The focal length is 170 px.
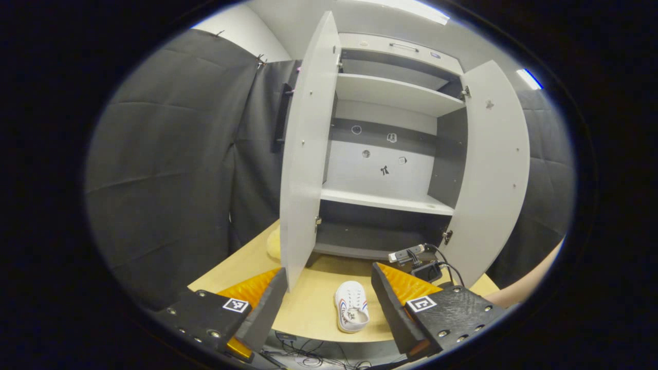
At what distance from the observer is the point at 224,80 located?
724 millimetres

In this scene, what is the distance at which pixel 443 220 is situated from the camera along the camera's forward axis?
528 millimetres

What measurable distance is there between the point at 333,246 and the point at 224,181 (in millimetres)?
855

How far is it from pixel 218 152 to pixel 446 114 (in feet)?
4.352

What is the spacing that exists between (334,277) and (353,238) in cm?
19.6

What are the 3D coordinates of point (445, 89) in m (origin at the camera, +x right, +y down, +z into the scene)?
(0.558, -0.533, 0.492)

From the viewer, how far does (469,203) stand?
1.279 feet

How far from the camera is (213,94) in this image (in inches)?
27.26

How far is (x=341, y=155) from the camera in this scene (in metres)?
0.759

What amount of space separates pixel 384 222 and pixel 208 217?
104.6cm

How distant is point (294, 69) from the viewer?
2.781ft

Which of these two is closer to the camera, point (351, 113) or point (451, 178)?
point (451, 178)

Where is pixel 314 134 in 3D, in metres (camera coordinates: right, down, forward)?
(-0.030, -0.122, 0.321)

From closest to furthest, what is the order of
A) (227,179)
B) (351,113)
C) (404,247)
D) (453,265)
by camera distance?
(453,265) → (404,247) → (351,113) → (227,179)

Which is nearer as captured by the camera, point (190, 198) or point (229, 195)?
point (190, 198)

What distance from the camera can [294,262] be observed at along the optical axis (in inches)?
12.50

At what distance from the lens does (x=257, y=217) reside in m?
1.010

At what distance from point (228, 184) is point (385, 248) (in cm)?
99.1

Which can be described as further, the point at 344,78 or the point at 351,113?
the point at 351,113

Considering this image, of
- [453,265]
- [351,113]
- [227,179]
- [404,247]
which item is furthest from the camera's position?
[227,179]

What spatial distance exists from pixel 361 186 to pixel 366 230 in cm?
24.5

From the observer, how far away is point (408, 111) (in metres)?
0.670

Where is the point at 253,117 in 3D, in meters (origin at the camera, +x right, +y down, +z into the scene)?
(-0.487, -0.515, 0.897)
